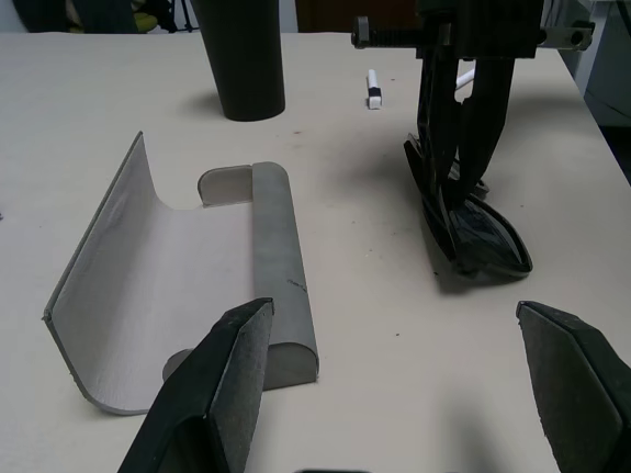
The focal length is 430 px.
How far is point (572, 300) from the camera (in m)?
0.199
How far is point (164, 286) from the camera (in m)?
0.220
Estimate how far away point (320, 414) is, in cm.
16.0
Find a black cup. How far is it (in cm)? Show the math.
Location: (239, 30)
Opposite edges: (209, 61), (281, 56)
Apparent size = √((281 - 209)² + (61 - 56)²) = 72 px
Physical size ≈ 6.4 cm
Distance from the camera = focal length × physical size / apparent size = 430 × 6.4 / 72 = 38.2 cm
